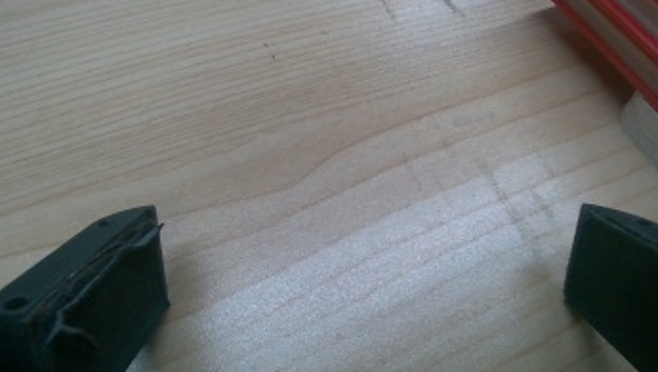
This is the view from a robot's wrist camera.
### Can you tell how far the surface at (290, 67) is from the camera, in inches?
5.1

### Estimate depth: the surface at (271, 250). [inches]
4.0

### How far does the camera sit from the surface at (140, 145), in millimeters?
115

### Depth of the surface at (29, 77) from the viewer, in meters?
0.126

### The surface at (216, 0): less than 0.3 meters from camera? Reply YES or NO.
YES

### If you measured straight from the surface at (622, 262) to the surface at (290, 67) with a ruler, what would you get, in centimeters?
9.8

